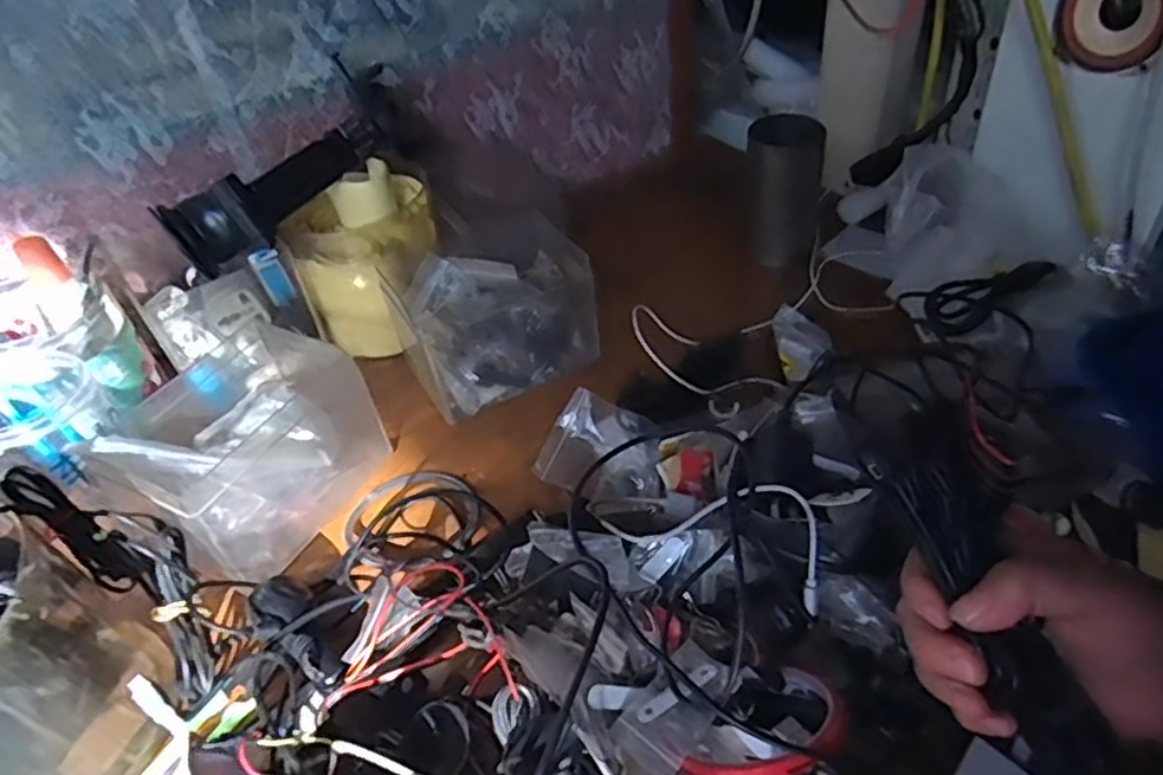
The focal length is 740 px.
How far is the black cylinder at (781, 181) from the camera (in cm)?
65.3
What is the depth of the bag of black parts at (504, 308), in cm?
57.4
